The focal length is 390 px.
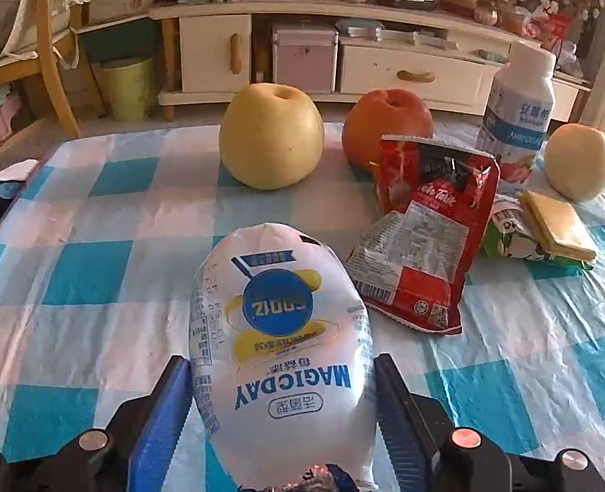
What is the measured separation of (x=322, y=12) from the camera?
112.5 centimetres

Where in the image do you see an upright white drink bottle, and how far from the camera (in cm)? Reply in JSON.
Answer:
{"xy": [522, 109], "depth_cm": 25.8}

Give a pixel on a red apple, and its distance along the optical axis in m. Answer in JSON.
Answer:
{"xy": [387, 124], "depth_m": 0.282}

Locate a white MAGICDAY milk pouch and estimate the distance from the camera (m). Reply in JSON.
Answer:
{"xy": [280, 348], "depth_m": 0.110}

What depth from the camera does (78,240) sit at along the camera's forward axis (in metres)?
0.244

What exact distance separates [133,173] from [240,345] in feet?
0.820

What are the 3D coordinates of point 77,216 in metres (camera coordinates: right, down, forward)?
(-0.174, -0.025, 0.264)

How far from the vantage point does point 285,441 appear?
8.9 cm

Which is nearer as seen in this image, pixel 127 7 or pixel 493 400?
pixel 493 400

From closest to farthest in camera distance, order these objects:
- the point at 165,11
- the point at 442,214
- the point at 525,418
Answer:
the point at 525,418 → the point at 442,214 → the point at 165,11

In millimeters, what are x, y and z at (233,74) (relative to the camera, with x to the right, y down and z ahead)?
(-232, -598, 1237)

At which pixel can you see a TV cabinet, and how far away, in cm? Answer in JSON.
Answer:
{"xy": [346, 52], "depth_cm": 120.0}

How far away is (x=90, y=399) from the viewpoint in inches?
6.39

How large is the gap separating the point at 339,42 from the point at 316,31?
0.305 ft

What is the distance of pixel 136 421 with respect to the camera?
8.0 centimetres

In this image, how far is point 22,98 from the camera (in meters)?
1.347

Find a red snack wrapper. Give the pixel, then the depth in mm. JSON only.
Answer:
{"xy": [427, 241], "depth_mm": 213}

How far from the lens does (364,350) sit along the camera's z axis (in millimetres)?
113

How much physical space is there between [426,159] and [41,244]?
10.55 inches

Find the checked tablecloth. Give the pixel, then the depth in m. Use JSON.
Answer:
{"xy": [63, 291], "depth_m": 0.211}

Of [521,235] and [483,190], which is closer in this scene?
[483,190]

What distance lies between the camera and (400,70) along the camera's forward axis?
4.125 feet

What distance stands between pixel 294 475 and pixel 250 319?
5.0cm
